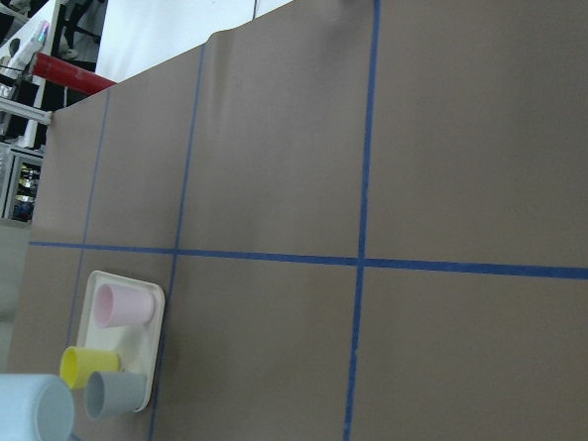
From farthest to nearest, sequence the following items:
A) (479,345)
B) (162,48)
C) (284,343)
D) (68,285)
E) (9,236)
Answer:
(9,236)
(162,48)
(68,285)
(284,343)
(479,345)

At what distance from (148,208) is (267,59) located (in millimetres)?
384

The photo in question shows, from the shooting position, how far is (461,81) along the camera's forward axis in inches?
19.23

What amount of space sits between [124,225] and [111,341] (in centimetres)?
23.5

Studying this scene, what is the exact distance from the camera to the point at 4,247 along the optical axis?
1.803 meters

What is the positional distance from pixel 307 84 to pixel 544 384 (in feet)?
1.538

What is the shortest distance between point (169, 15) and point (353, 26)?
2.599 ft

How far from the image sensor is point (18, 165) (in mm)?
1897

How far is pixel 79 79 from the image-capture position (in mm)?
1289

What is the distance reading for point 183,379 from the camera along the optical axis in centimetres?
73.9

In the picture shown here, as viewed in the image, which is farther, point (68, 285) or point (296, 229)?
point (68, 285)

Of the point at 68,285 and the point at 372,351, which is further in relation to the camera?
the point at 68,285

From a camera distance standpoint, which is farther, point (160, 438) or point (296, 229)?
point (160, 438)

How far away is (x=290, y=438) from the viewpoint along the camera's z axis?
0.570 m

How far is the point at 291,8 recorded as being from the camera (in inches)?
27.89

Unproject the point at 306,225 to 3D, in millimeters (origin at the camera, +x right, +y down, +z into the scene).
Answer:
(17, 7, 610)

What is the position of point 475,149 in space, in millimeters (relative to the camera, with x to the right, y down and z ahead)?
(186, -73, 466)

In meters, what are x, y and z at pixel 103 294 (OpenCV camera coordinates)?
(-0.336, 0.131, 0.818)

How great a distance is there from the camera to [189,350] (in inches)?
29.20

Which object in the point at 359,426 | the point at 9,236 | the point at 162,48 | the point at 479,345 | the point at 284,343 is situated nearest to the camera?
the point at 479,345

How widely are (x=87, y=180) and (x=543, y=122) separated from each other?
103.5cm

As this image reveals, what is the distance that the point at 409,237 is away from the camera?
0.501 m

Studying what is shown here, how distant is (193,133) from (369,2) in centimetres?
39.4
